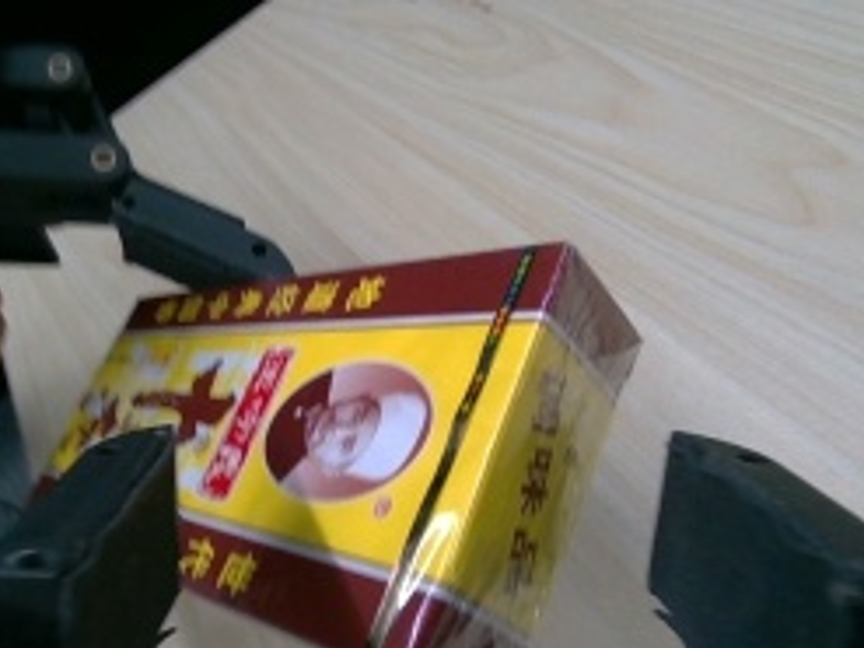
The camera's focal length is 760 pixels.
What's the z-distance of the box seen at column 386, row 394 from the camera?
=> about 0.111 metres
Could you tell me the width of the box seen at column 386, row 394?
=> about 0.059 metres
